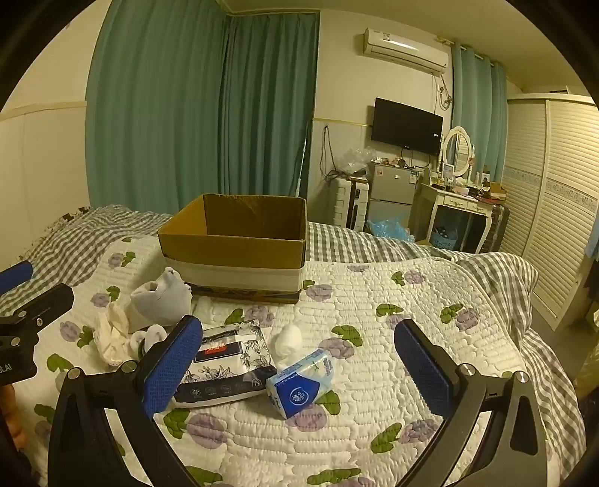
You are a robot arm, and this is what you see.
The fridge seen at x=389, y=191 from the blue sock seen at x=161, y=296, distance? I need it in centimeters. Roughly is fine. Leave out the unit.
182
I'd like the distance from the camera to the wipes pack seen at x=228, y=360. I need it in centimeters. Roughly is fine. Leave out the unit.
19
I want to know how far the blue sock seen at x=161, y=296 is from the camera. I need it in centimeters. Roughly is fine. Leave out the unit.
25
